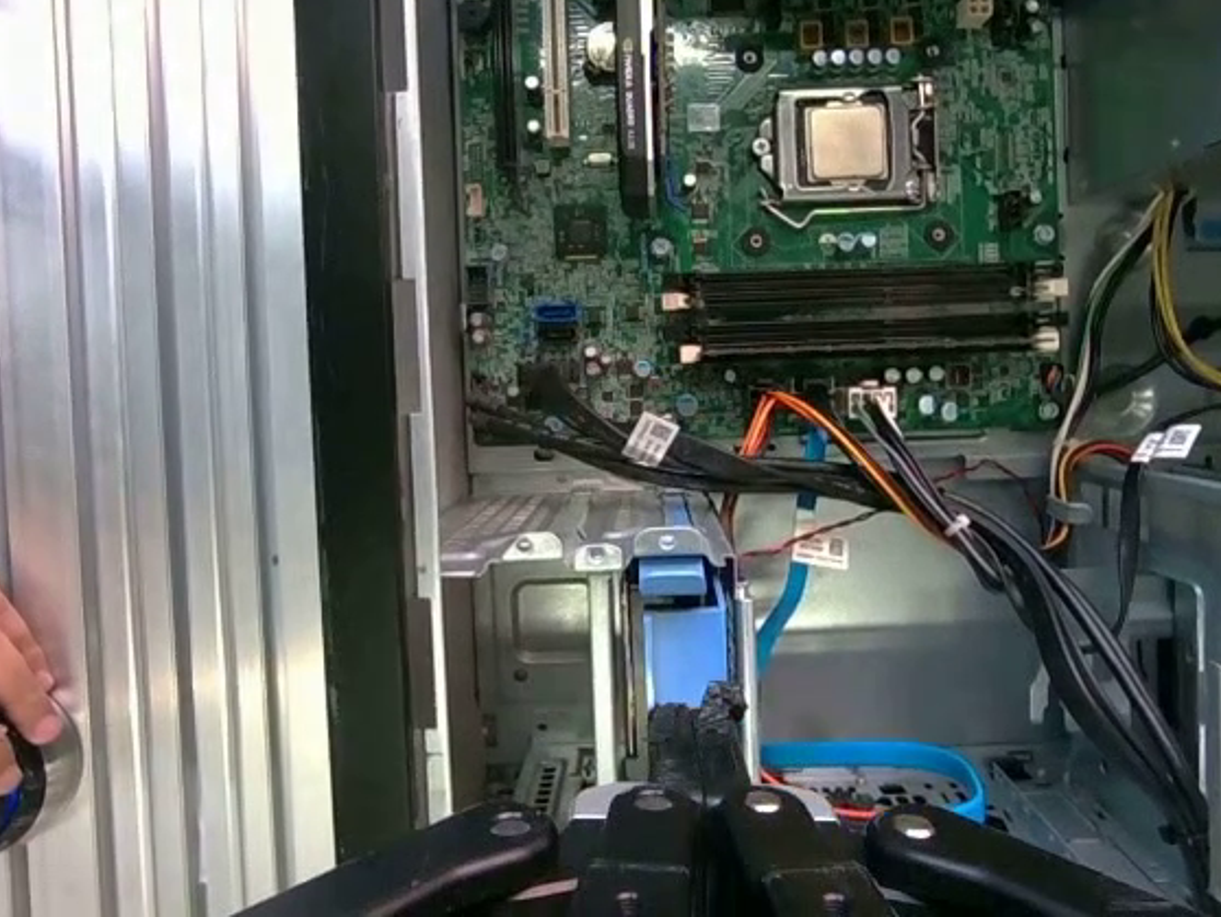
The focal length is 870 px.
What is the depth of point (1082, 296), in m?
0.361
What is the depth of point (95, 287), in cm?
37.4
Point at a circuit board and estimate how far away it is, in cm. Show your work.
Position in the image: (793, 193)
Edges: (463, 156), (1054, 140)
Size in the image = sqrt((1054 - 463)^2 + (156 - 140)^2) = 591 px
Physical size ≈ 24.1 cm
Depth = focal length * physical size / size in the image = 870 * 24.1 / 591 = 35.5 cm
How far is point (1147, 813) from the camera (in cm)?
31.4
